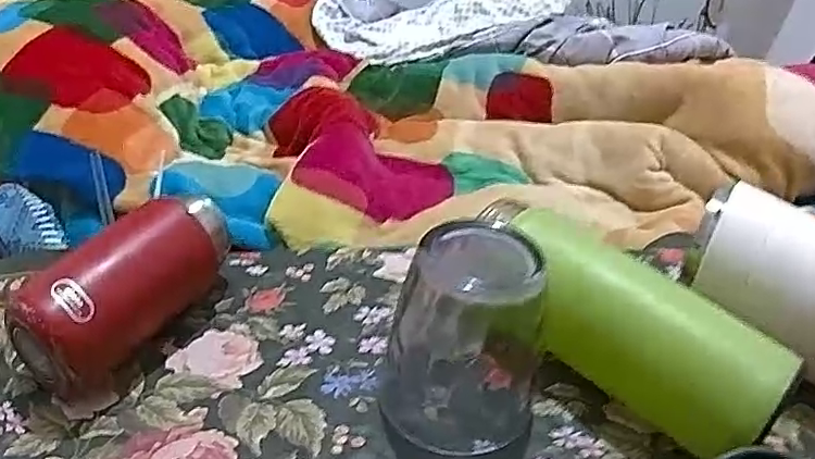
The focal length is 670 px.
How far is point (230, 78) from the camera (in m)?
0.86
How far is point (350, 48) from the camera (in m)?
0.95
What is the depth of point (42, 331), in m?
0.28
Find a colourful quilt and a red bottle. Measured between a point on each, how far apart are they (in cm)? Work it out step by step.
Colourful quilt: at (99, 91), depth ≈ 65.2 cm
Red bottle: at (80, 318), depth ≈ 28.3 cm
Offset in the image plane ≈ 29.1 cm
Depth offset = 65.2 - 28.3 = 36.9 cm
Distance = √(offset in the image plane² + depth offset²) = √(29.1² + 36.9²) = 47.0 cm
